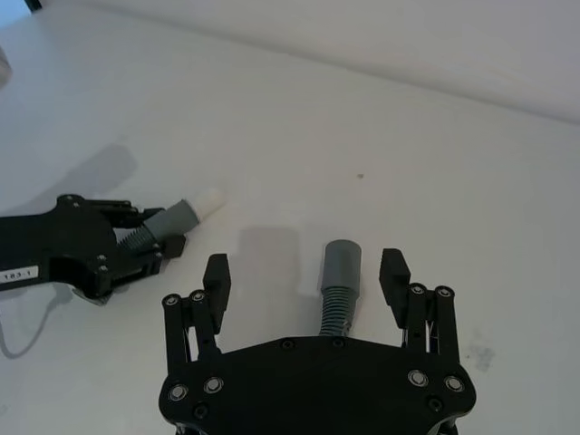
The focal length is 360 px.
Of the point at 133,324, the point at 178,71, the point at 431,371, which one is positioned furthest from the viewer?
the point at 178,71

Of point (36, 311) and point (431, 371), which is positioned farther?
point (36, 311)

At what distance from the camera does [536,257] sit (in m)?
0.30

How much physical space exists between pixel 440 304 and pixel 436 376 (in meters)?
0.05

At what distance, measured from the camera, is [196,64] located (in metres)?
0.48

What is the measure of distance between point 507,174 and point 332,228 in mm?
186

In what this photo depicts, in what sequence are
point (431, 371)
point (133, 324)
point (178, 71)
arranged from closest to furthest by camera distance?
point (431, 371) → point (133, 324) → point (178, 71)

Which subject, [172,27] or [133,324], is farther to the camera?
[172,27]

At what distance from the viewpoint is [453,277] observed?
0.29 meters

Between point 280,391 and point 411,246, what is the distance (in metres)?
0.24

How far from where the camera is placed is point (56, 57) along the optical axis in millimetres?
511

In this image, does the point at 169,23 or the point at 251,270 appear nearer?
the point at 251,270

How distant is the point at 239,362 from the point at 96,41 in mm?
587

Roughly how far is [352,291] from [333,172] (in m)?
0.14

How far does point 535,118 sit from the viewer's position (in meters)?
0.40

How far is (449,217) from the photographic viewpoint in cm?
32.4

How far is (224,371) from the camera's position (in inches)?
4.30

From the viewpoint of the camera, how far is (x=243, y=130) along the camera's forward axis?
0.40 meters

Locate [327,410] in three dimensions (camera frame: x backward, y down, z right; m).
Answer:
(-0.096, 0.052, 0.010)

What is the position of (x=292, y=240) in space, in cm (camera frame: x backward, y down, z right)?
(-32.0, 2.1, 0.0)

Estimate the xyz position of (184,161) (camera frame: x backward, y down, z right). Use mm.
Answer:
(-382, -60, -115)

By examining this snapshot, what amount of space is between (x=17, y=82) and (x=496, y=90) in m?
0.62

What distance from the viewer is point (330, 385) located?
0.10 m
